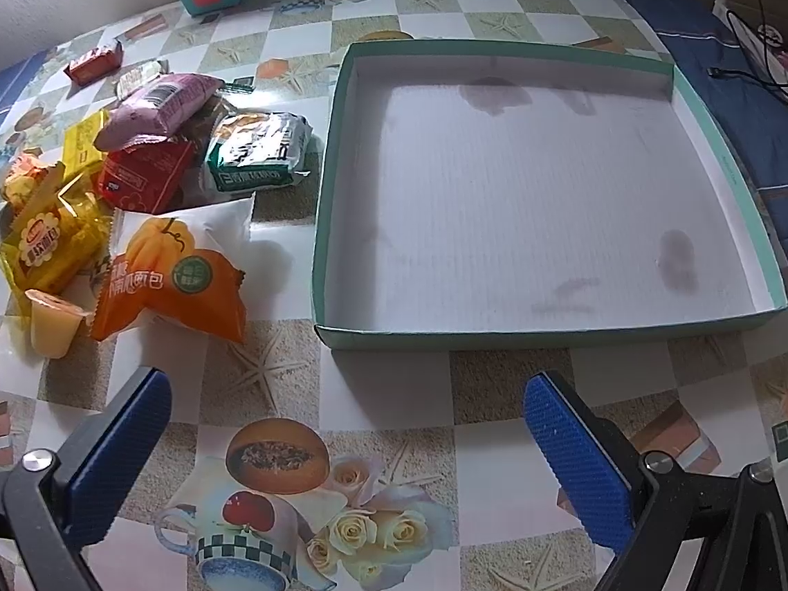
Counting pixel rows from the top of the image, which of the green-white pack @ <261, 153> or the yellow jelly cup has the lower row index?

the green-white pack

Which side of the photo is the yellow jelly cup on, right or left?

left

If the yellow jelly cup is struck on the side facing away from the green-white pack @ <261, 153>, which way does it get knocked from the camera's view, right or left?

right

Taking the top-left corner as the origin, which would have the minimum y pixel coordinate, the yellow jelly cup or the green-white pack @ <261, 153>?

the green-white pack

